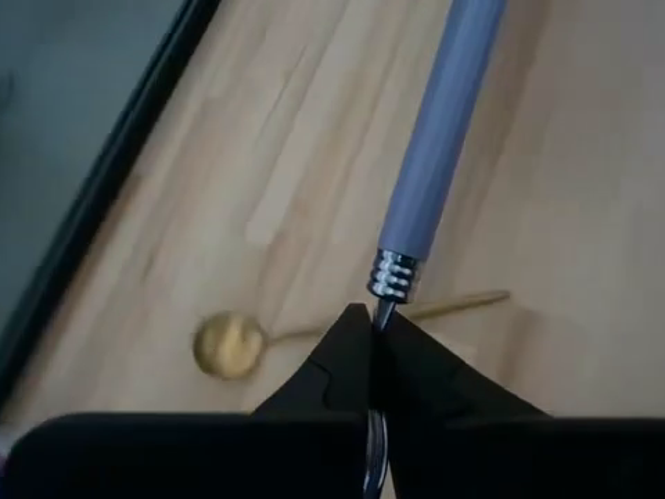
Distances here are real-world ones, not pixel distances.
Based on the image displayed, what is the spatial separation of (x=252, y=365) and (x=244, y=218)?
0.328 ft

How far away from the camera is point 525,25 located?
0.277 m

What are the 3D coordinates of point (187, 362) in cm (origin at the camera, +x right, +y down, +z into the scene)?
(-9.1, 7.1, 28.1)

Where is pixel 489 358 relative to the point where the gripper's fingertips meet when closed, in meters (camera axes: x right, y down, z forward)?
(0.066, 0.033, 0.109)

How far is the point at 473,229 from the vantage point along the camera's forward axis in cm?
24.5

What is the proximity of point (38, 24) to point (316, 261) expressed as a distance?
2851 millimetres

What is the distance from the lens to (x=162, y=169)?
0.351 m

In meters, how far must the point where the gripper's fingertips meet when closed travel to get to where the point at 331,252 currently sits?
0.164

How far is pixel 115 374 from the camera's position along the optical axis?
29.7 centimetres

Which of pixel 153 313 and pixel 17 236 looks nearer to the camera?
pixel 153 313

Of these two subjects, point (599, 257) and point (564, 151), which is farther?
point (564, 151)

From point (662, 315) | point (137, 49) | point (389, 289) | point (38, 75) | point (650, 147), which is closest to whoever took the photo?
point (389, 289)

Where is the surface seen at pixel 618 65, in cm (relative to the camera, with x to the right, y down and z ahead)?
(15.9, -10.2, 24.6)

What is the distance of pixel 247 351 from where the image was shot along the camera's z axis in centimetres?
25.9

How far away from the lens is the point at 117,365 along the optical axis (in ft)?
0.983

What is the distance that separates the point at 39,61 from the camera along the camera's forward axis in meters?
2.213

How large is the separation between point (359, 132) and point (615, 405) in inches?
8.15

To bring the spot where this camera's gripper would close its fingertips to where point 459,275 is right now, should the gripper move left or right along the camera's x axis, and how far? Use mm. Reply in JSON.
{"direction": "right", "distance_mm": 57}

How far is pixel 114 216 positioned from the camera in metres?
0.351

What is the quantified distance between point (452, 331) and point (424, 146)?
153mm

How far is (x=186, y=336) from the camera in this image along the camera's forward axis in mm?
288

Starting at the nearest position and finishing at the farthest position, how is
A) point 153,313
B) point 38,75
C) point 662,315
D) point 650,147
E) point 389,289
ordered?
point 389,289, point 662,315, point 650,147, point 153,313, point 38,75

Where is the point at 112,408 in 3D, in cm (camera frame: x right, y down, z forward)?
(-14.2, 10.3, 28.9)

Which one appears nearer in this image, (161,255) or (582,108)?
(582,108)

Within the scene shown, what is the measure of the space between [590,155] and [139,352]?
0.972 feet

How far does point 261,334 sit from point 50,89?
2.349 m

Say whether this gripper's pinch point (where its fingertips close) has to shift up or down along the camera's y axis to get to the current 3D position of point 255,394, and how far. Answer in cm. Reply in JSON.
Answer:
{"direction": "down", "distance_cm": 6.3}
